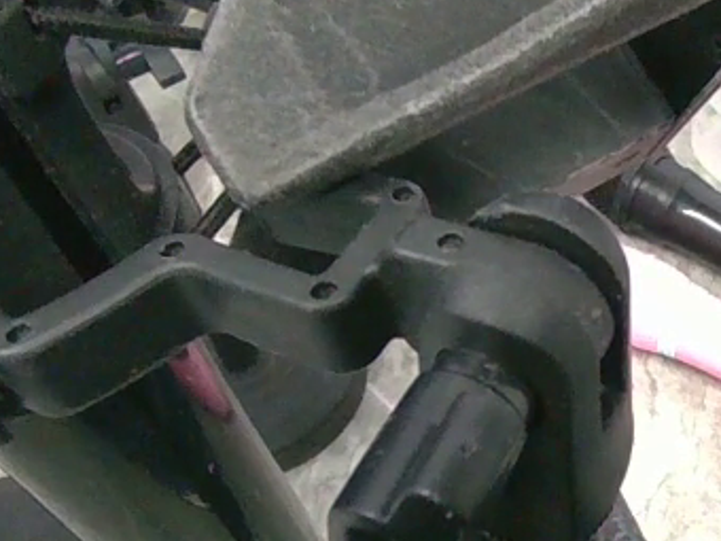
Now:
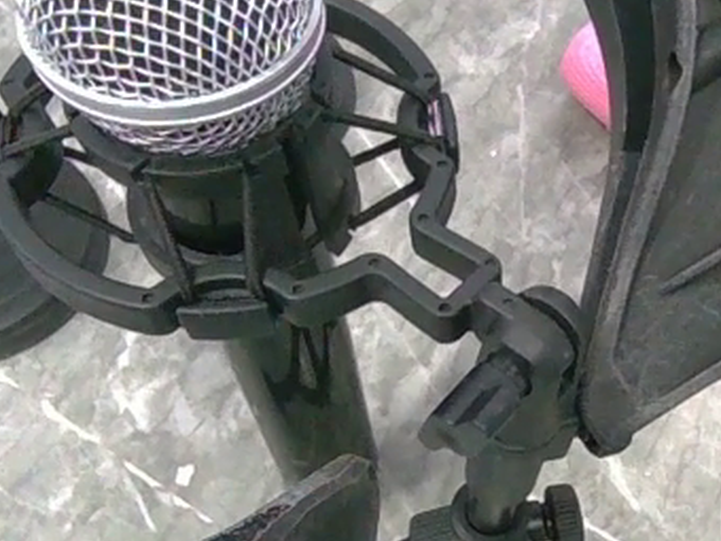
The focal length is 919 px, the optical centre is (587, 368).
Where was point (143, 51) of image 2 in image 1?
moved
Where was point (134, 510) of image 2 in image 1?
out of view
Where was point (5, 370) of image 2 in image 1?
out of view
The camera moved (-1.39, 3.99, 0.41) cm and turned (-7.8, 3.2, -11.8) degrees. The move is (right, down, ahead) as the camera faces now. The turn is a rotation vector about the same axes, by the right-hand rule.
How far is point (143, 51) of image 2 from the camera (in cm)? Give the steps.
In image 1: it moved, so can't triangulate
Estimated depth ≈ 15.4 cm
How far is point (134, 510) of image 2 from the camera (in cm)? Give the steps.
In image 1: out of view, so can't triangulate
Estimated depth ≈ 33.6 cm
